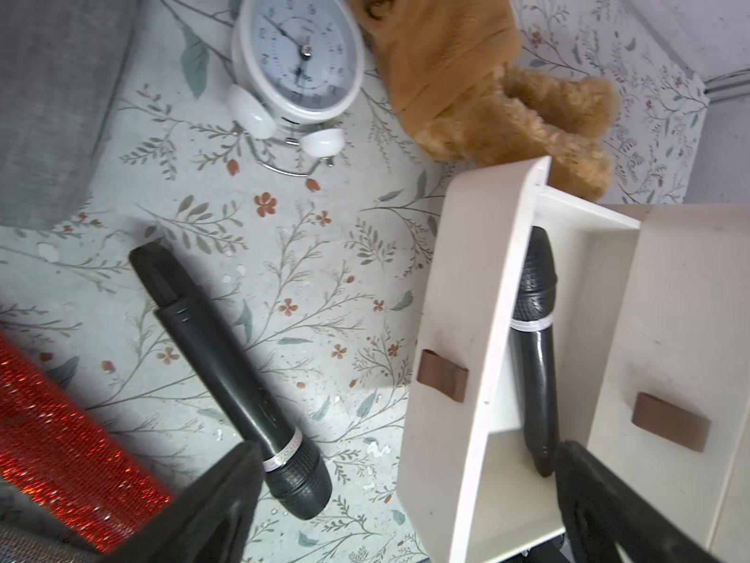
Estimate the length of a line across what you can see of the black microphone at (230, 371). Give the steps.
True span ≈ 24.4 cm
Edges: (147, 243), (320, 511)
Apparent span = √((320 − 147)² + (511 − 243)²) = 319 px
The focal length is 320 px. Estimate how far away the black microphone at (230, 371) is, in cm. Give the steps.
Depth = focal length × true span / apparent span = 320 × 24.4 / 319 = 24.5 cm
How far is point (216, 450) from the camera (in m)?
0.257
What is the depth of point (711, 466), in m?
0.187
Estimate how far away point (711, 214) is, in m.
0.201
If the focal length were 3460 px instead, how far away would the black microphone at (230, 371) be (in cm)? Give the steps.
Depth = focal length × true span / apparent span = 3460 × 24.4 / 319 = 264.7 cm
